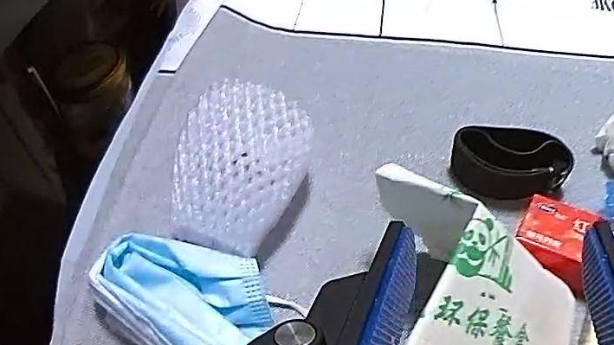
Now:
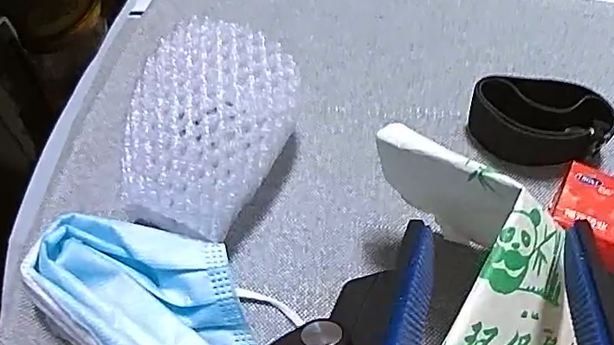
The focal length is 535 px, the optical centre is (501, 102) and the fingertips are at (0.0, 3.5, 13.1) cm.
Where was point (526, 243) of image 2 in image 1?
[482, 242]
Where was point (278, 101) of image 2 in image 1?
[296, 147]
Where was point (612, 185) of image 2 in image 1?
[567, 212]
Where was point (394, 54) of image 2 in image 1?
[388, 109]
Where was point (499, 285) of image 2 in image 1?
[462, 270]
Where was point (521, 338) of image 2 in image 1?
[481, 312]
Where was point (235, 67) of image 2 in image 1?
[261, 120]
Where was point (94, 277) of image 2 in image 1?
[152, 282]
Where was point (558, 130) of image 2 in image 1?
[523, 170]
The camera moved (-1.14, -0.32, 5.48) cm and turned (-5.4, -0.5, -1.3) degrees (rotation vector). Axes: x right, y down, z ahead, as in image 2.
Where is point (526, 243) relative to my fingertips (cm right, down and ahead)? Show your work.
Same point in image 1: (482, 242)
Lens distortion: small
Without the rotation = (482, 242) rotated by (5.4, 0.5, 1.3) degrees = (484, 189)
Parallax in y = 189 - 243 = -54 px
Pixels from centre = 189 - 102 = 87 px
Depth = (focal length · move down - pixels from centre · move ahead) / parallax = (535 · (-0.32) - 87 · 5.48) / (-54) = (-171.2 - 476.76) / (-54) = -647.96 / (-54) = 12.0 cm
Right of the camera = (x - centre x) · depth / focal length = (526 - 501) · 12.0 / 535 = 0.6 cm
Down from the camera = (y - centre y) · depth / focal length = (243 - 102) · 12.0 / 535 = 3.2 cm
Offset = (right, down, depth) - fingertips = (0.6, 3.2, 12.0) - (0.0, 3.5, 13.1) = (0.6, -0.3, -1.1) cm
Would closing now pinch that exact spot? yes
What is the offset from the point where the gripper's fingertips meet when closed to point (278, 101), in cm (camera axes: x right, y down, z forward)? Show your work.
Same point in image 1: (296, 147)
Lens distortion: large, but it has little effect on this depth
Without the rotation = (296, 147) rotated by (5.4, 0.5, 1.3) degrees = (302, 92)
Parallax in x = 302 - 278 = 24 px
Pixels from centre = 302 - 501 = -199 px
Depth = (focal length · move right - pixels from centre · move ahead) / parallax = (535 · (-1.14) - (-199) · 5.48) / 24 = (-609.9 - (-1090.52)) / 24 = 480.62 / 24 = 20.0 cm
Right of the camera ≈ -8.9 cm
Down from the camera ≈ 0.0 cm
Offset = (right, down, depth) - fingertips = (-8.9, 0.0, 20.0) - (0.0, 3.5, 13.1) = (-8.9, -3.5, 6.9) cm
Would closing now pinch that exact spot? no
